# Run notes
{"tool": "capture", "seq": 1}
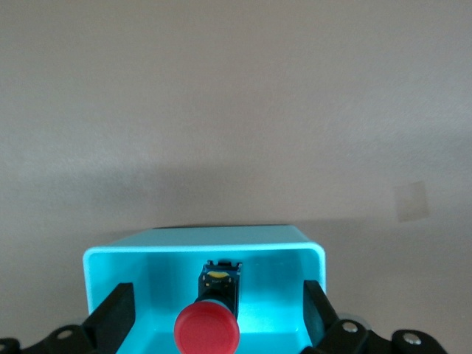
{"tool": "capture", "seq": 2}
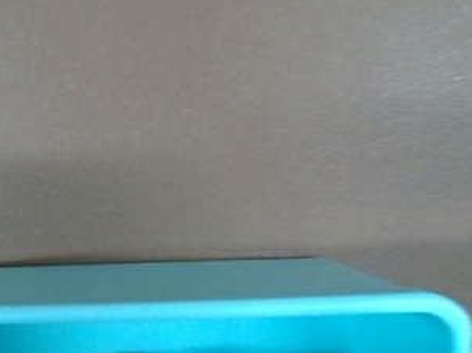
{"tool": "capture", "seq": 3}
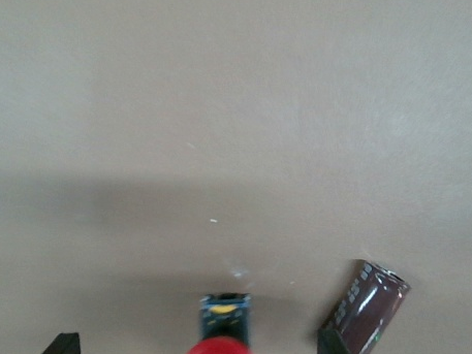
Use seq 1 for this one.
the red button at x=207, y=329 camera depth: 6.3 in
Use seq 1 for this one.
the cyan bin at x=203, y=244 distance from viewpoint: 6.9 in
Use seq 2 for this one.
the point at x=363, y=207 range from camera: 7.2 in
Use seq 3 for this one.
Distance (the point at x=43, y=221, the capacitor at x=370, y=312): 8.7 in
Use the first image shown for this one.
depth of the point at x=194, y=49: 8.9 in
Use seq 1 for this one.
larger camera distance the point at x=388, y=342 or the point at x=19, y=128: the point at x=19, y=128
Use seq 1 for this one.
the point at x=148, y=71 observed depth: 9.0 in
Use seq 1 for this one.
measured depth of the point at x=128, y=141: 9.3 in
